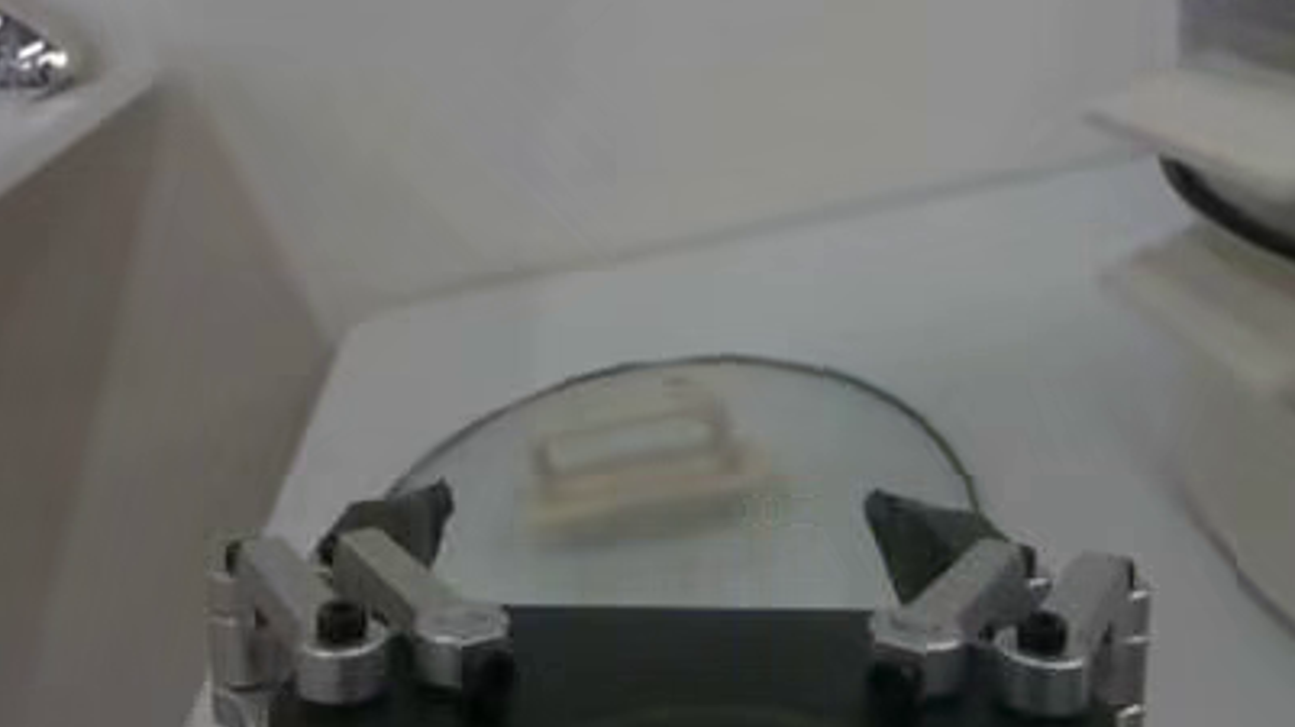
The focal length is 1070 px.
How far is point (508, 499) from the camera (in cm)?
51.4
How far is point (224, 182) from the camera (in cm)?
70.9
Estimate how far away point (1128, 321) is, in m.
0.552
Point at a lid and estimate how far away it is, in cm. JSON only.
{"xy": [663, 483], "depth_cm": 45.2}
